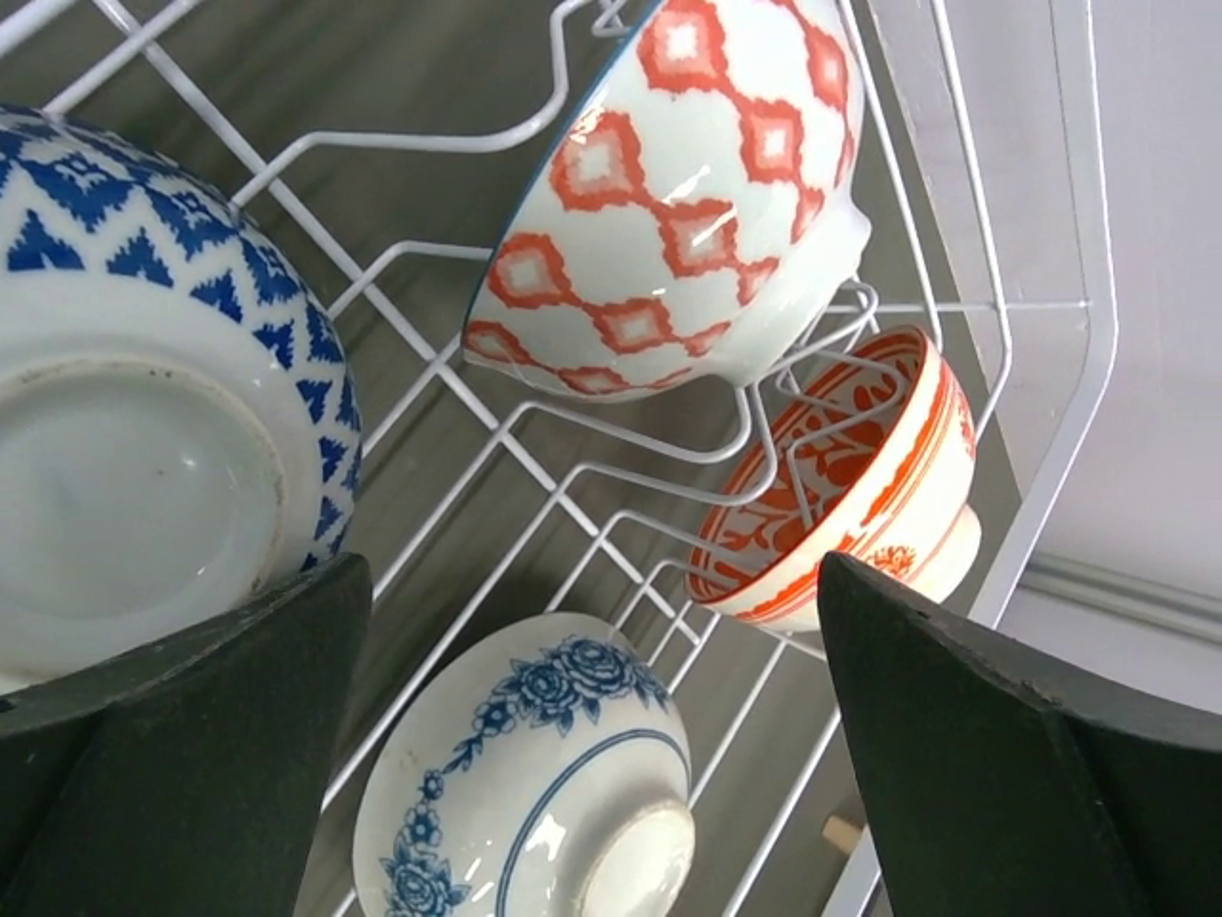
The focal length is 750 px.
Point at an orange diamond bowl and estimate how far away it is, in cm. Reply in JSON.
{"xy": [669, 191], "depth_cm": 12.7}
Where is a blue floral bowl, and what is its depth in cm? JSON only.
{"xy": [526, 784], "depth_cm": 19.8}
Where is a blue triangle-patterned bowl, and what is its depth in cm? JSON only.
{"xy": [134, 459], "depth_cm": 10.6}
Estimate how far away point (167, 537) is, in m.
0.111
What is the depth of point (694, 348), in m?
0.152
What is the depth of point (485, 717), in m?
0.205
